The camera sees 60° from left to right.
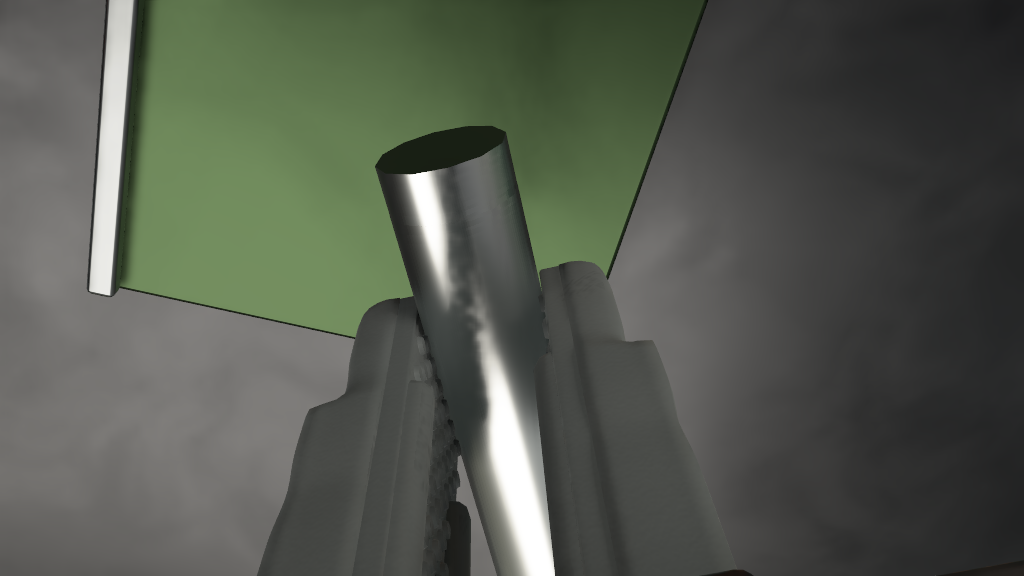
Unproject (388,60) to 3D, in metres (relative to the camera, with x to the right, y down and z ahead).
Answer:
(-0.041, -0.075, 0.293)

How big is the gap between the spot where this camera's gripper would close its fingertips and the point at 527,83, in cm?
16.5

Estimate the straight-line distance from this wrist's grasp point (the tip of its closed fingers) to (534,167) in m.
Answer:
0.17

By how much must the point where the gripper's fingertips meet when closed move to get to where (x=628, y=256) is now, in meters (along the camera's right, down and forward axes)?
(0.049, -0.023, 0.199)

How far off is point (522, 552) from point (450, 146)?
2.82 inches

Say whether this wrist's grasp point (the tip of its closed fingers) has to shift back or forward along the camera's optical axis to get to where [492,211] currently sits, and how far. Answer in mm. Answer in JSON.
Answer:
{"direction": "back", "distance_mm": 26}

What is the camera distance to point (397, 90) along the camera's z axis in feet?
0.98

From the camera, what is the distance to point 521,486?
0.483 feet

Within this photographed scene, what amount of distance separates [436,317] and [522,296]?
0.044ft

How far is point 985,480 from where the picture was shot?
41.0 centimetres

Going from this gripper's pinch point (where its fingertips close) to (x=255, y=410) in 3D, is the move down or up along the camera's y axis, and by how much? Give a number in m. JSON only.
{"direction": "down", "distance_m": 0.042}

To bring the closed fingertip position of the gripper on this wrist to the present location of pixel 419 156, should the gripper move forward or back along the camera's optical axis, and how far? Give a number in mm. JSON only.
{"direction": "back", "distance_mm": 23}

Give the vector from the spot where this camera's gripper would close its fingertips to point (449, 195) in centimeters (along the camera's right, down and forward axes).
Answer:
(-0.6, -2.4, -2.9)

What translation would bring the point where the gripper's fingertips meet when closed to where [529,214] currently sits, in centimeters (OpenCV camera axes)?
(0.9, -3.7, 16.6)

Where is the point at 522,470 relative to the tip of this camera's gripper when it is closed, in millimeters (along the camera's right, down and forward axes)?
(4, 19, -7)

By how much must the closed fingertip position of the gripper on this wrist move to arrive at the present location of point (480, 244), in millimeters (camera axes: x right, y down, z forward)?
(-2, -17, -25)

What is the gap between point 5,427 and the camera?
1.248ft

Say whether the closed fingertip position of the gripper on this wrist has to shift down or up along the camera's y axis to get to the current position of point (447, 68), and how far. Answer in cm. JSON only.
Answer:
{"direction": "up", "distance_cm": 8.4}

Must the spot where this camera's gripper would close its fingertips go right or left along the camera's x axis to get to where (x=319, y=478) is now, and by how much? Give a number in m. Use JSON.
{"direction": "left", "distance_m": 0.021}
